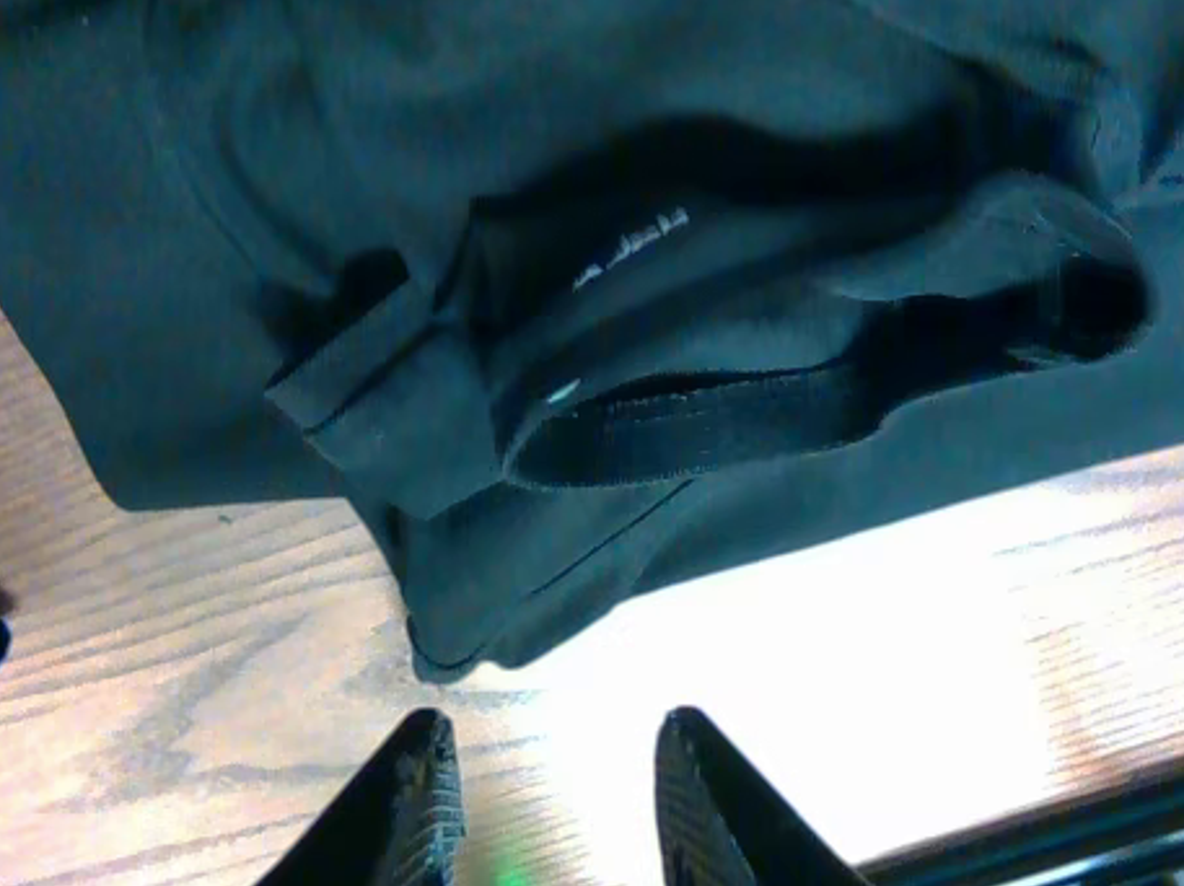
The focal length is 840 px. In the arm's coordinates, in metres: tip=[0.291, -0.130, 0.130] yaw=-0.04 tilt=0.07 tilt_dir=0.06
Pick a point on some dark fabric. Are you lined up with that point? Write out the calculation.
Dark fabric: pixel (693, 273)
Where the gripper would land: (524, 398)
Gap right in the image ≈ 0.039 m
Gap up in the image ≈ 0.026 m
Image right, in the arm's axes = (cos(yaw), sin(yaw)) = (cos(-0.04), sin(-0.04)) = (0.999, -0.040)
Image up, in the arm's axes = (-sin(yaw), cos(yaw)) = (0.040, 0.999)
Move = gap right × image right + gap up × image up = 0.039 × (0.999, -0.040) + 0.026 × (0.040, 0.999) = (0.040, 0.024) m
New position = tip + move = (0.291, -0.130) + (0.040, 0.024) = (0.331, -0.106) m
Length of the move = √(0.040² + 0.024²) = 0.047 m
Lined up (within 0.02 m)? 0.047 ≥ 0.02, so no
